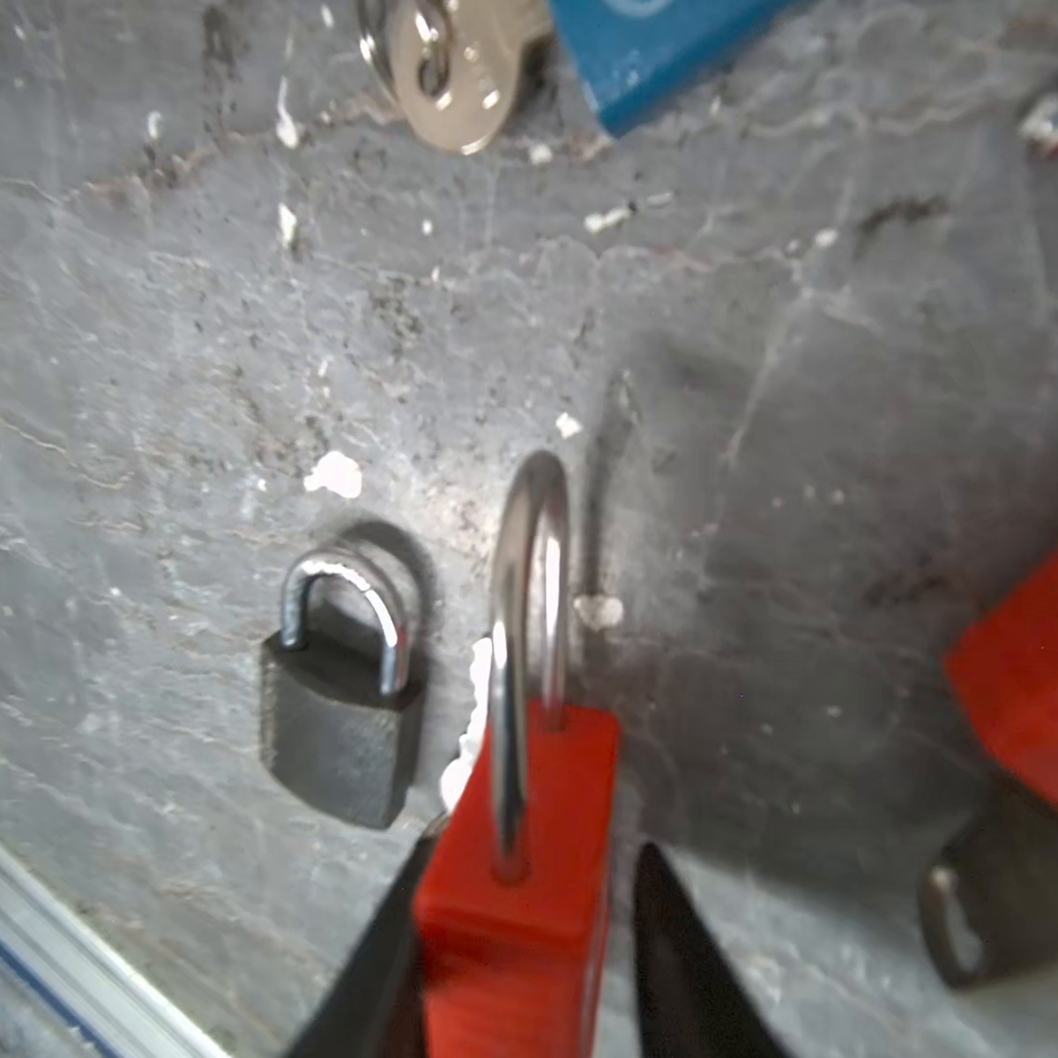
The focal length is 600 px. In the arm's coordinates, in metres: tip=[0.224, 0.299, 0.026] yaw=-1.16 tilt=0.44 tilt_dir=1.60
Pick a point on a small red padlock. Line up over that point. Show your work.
Small red padlock: pixel (517, 917)
Going straight down, the gripper lands at: (532, 869)
Gap right in the picture ≈ 0.008 m (as if seen from straight overhead; perspective puts the point's pixel left of the landing spot)
Gap up in the picture ≈ 0.018 m (as if seen from straight overhead; perspective puts the point's pixel below the landing spot)
Picture right, in the arm's axes = (cos(yaw), sin(yaw)) = (cos(-1.16), sin(-1.16)) = (0.399, -0.917)
Picture up, in the arm's axes = (-sin(yaw), cos(yaw)) = (0.917, 0.399)
Move = gap right × picture right + gap up × picture up = 0.008 × (0.399, -0.917) + 0.018 × (0.917, 0.399) = (0.020, 0.000) m
Goal = tip + move = (0.224, 0.299) + (0.020, 0.000) = (0.244, 0.299) m
Distance to move = √(0.020² + 0.000²) = 0.02000 m
Lined up already (within 0.02 m)? 0.02000 ≥ 0.02, so no
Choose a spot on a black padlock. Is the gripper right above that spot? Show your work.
Black padlock: pixel (339, 716)
Going straight down, the gripper lands at: (532, 869)
Gap right in the picture ≈ -0.038 m
Gap up in the picture ≈ 0.015 m
Picture right, in the arm's axes = (cos(yaw), sin(yaw)) = (cos(-1.16), sin(-1.16)) = (0.399, -0.917)
Picture up, in the arm's axes = (-sin(yaw), cos(yaw)) = (0.917, 0.399)
Move = gap right × picture right + gap up × picture up = -0.038 × (0.399, -0.917) + 0.015 × (0.917, 0.399) = (-0.001, 0.041) m
Goal = tip + move = (0.224, 0.299) + (-0.001, 0.041) = (0.223, 0.340) m
Distance to move = √((-0.001)² + 0.041²) = 0.041 m
Lined up (within 0.02 m)? 0.041 ≥ 0.02, so no
